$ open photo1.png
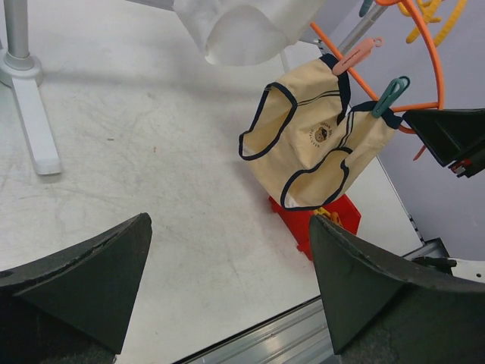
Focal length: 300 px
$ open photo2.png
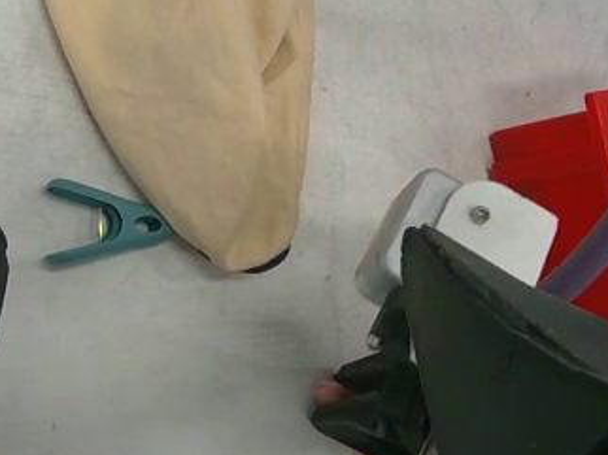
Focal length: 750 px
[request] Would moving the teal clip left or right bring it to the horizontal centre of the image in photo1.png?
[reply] left
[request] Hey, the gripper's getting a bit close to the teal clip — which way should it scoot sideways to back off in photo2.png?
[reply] right
